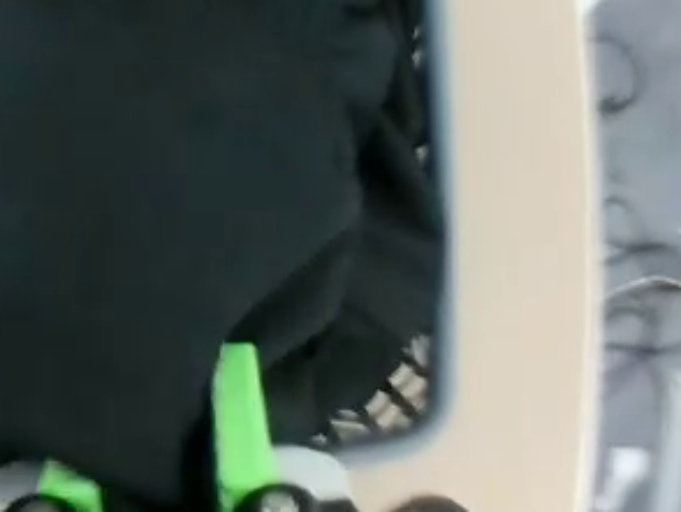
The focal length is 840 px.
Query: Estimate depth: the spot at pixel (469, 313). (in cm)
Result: 45.6
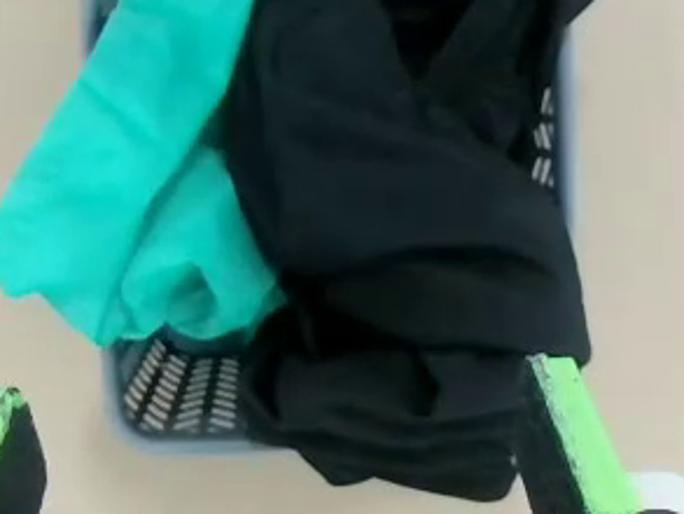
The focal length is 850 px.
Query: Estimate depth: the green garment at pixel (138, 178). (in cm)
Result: 31.0
